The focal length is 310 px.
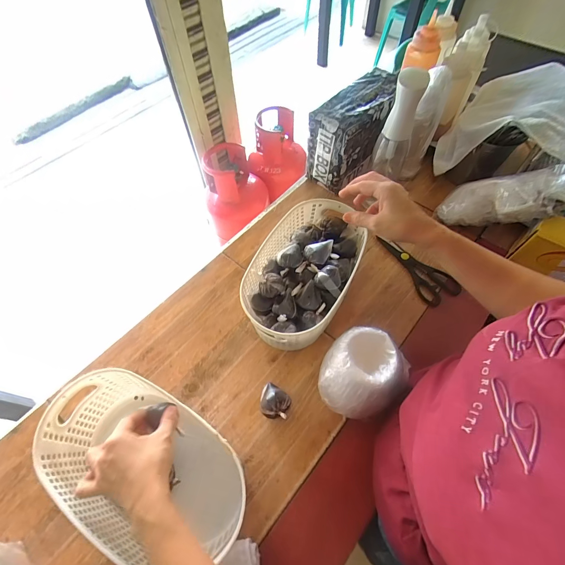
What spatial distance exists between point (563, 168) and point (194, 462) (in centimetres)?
79.3

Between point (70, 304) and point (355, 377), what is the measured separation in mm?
2159

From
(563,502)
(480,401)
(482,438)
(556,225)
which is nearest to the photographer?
(563,502)

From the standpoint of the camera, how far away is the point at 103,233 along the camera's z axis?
1.876 meters

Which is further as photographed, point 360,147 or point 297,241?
point 360,147

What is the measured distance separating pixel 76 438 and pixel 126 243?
1.672m

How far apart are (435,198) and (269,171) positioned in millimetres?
905

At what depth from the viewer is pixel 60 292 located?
199.2 cm

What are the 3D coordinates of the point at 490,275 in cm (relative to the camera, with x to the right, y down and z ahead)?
(26.8, -0.9, 40.0)

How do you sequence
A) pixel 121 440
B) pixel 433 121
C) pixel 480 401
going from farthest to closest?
pixel 433 121
pixel 121 440
pixel 480 401

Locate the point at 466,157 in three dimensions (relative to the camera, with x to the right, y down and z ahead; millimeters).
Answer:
(409, -278, 690)

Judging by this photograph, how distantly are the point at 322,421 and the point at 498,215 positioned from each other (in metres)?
0.522

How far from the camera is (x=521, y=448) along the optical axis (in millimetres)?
204

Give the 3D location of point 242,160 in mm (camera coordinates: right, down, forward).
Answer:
(-186, -568, 1451)

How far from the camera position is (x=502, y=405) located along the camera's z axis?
0.232 metres

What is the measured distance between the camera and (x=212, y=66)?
1282 millimetres

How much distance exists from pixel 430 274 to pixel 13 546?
2.602ft

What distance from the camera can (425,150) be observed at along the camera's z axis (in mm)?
726

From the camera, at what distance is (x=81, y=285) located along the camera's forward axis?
1.989 m

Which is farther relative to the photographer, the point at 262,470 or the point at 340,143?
the point at 340,143

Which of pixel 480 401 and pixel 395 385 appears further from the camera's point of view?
pixel 395 385

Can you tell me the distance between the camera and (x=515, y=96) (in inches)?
29.30

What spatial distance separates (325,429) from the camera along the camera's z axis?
495mm
